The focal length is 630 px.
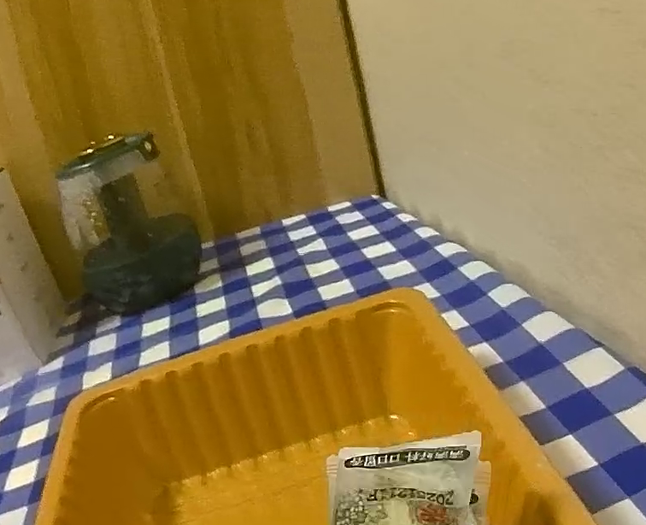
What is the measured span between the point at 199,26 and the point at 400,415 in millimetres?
499

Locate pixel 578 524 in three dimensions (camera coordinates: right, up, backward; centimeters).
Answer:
(8.0, -8.1, -17.7)

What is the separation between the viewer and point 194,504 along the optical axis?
1.097 feet

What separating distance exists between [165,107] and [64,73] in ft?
0.398

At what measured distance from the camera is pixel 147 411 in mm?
350

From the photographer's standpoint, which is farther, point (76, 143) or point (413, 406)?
point (76, 143)

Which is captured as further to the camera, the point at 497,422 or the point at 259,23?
the point at 259,23

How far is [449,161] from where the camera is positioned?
22.02 inches

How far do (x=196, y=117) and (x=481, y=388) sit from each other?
20.81 inches

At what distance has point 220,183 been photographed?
2.372 ft

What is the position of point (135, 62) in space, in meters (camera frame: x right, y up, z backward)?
(-0.205, 0.224, -0.657)

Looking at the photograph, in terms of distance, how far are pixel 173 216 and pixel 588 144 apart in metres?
0.401

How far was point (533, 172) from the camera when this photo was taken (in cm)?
41.4

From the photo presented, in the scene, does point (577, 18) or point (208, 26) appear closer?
point (577, 18)

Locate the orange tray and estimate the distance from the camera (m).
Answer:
(124, 487), 0.324 m

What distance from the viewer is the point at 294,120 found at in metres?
0.722

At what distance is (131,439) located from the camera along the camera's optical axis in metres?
0.349

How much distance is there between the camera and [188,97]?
684 millimetres
